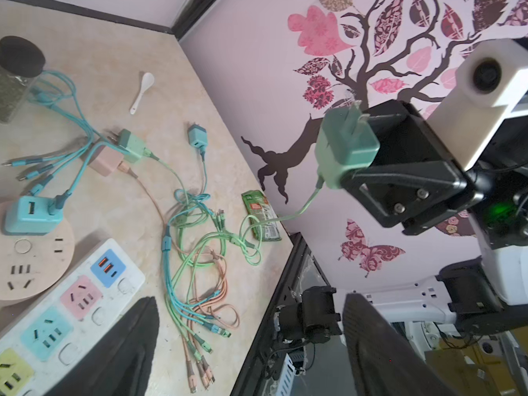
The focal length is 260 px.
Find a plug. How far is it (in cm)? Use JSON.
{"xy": [347, 144], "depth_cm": 17.2}
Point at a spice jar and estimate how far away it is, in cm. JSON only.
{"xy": [14, 66], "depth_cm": 28.8}
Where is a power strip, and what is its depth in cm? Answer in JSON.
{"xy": [47, 340], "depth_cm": 26.7}
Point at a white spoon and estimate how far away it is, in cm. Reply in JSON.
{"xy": [147, 81], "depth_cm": 59.1}
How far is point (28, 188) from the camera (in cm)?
33.5
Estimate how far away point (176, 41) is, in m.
0.78
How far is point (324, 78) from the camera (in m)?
0.72
